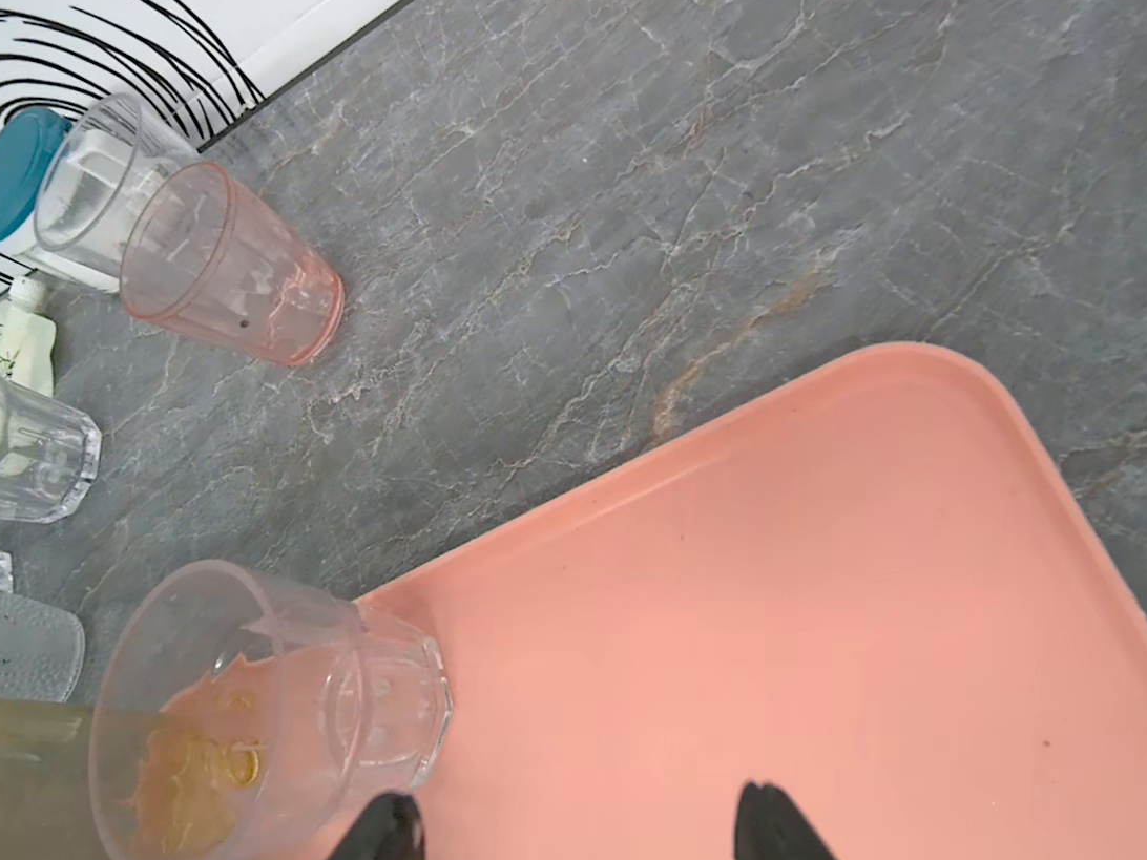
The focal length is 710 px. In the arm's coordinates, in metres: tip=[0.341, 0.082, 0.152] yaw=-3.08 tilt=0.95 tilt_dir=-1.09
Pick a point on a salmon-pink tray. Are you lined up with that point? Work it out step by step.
Salmon-pink tray: pixel (831, 605)
Spot straight below the gripper: (799, 760)
Gap right in the image ≈ 0.015 m
Gap up in the image ≈ 0.041 m
Image right, in the arm's axes = (cos(yaw), sin(yaw)) = (cos(-3.08), sin(-3.08)) = (-0.998, -0.062)
Image up, in the arm's axes = (-sin(yaw), cos(yaw)) = (0.062, -0.998)
Move = gap right × image right + gap up × image up = 0.015 × (-0.998, -0.062) + 0.041 × (0.062, -0.998) = (-0.012, -0.042) m
New position = tip + move = (0.341, 0.082) + (-0.012, -0.042) = (0.329, 0.040) m
Length of the move = √((-0.012)² + (-0.042)²) = 0.044 m
Lined up (within 0.02 m)? 0.044 ≥ 0.02, so no
